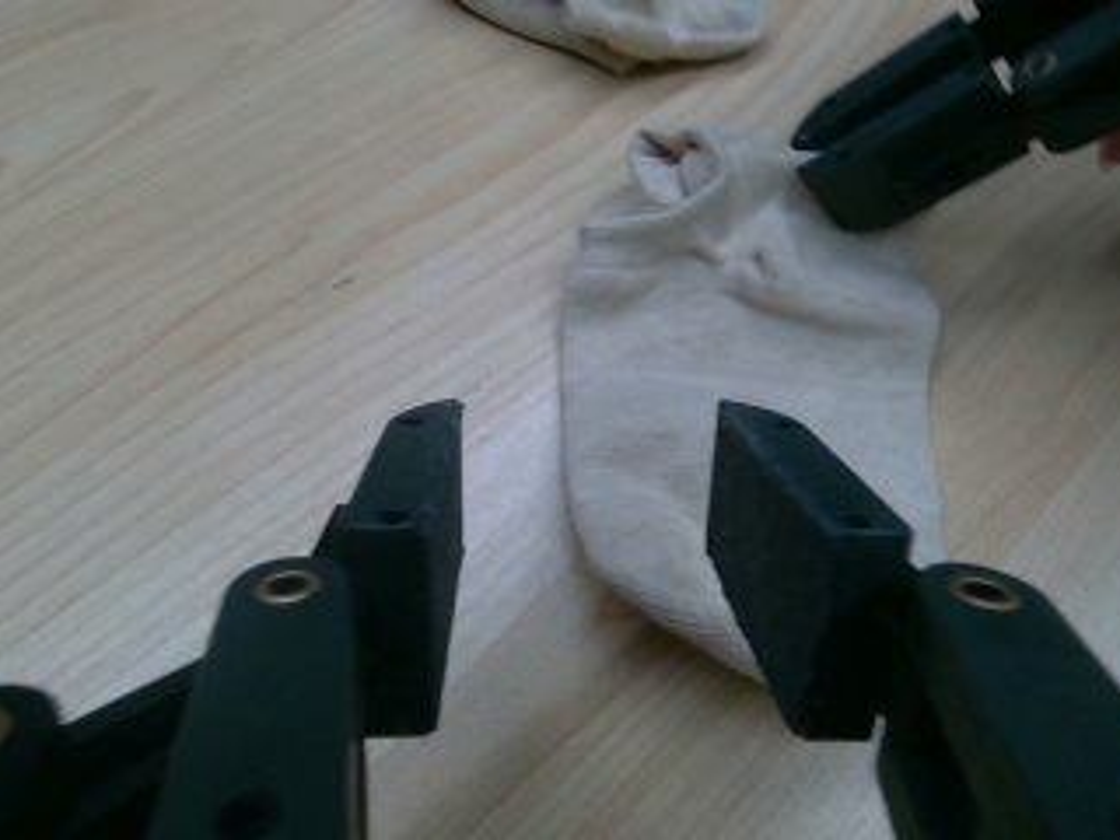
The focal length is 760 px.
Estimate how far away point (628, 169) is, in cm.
21.7
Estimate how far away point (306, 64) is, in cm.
25.0
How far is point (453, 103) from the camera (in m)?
0.24
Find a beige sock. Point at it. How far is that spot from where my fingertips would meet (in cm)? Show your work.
Where the fingertips would meet: pixel (579, 471), depth: about 11.4 cm
Beige sock: pixel (740, 306), depth: about 18.4 cm
Forward = object depth - fingertip depth = 18.4 - 11.4 = 7.0 cm
Right of the fingertips: about 4.5 cm
Down from the fingertips: about -3.5 cm
Total distance = sqrt(forward^2 + right^2 + down^2) = sqrt(7.0^2 + 4.5^2 + (-3.5)^2) = 9.0 cm
